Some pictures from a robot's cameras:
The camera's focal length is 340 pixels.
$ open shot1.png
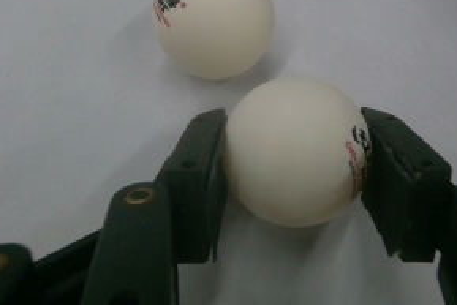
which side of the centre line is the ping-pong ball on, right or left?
right
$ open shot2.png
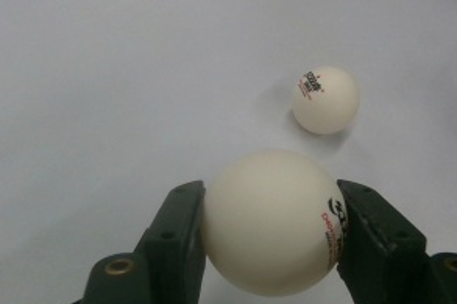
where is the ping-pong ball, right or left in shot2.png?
right
